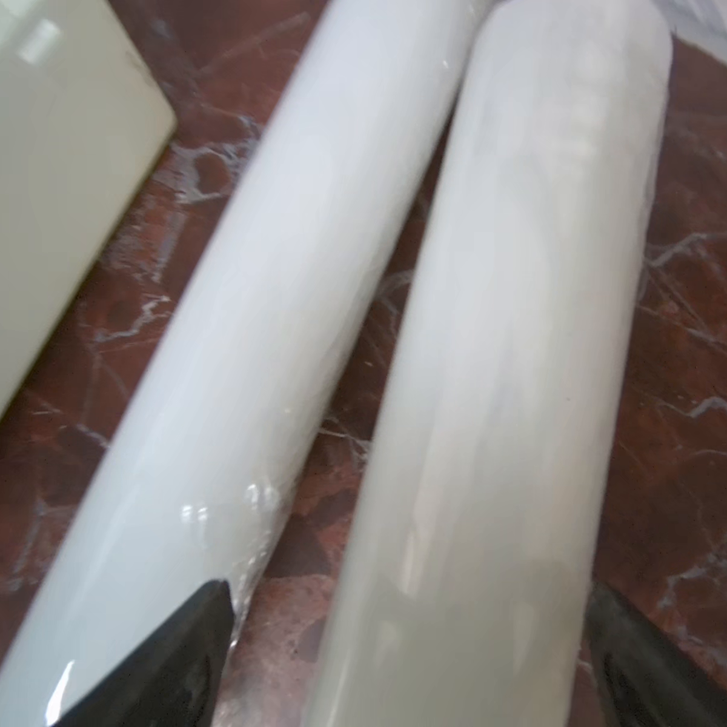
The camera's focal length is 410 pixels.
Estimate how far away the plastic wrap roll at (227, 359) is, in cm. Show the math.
Actual size ≈ 5.2 cm
Opposite edges: (167, 330), (325, 407)
Size in pixels = √((325 − 167)² + (407 − 330)²) = 176 px
Depth = focal length × actual size / size in pixels = 410 × 5.2 / 176 = 12.1 cm
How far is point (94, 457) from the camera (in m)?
0.164
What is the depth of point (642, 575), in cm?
15.0
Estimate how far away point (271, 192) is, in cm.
13.1
